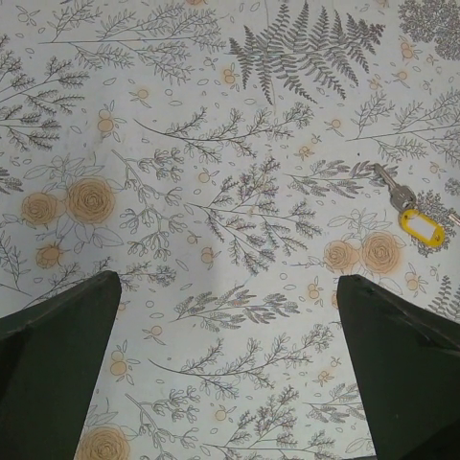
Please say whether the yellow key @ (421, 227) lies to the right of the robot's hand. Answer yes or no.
Yes
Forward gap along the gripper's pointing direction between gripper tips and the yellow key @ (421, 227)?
14.7 cm
